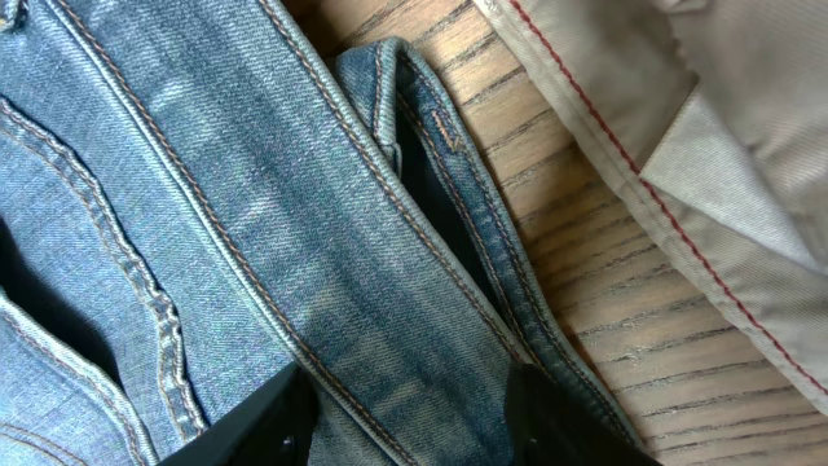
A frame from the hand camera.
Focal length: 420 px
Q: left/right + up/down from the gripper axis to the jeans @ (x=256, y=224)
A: It needs 3.3 centimetres to the left and 3.5 centimetres up.
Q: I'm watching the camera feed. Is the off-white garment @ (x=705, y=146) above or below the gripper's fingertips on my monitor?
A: The off-white garment @ (x=705, y=146) appears above the gripper's fingertips in the photo.
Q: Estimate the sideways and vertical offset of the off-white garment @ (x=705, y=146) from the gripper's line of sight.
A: That's 5.4 centimetres to the right and 5.3 centimetres up.
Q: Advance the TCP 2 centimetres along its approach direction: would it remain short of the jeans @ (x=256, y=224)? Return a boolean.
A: False
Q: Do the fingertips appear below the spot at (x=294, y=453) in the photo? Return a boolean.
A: False.
